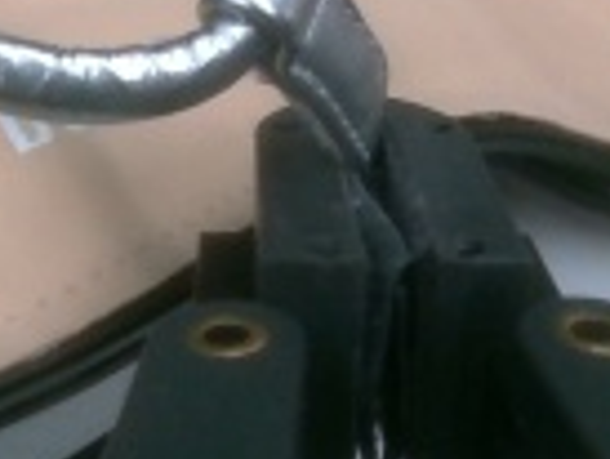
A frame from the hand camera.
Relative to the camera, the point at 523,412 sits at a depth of 72 millimetres.
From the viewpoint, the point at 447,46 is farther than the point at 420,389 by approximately 78 millimetres.
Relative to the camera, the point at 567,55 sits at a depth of 169 millimetres.
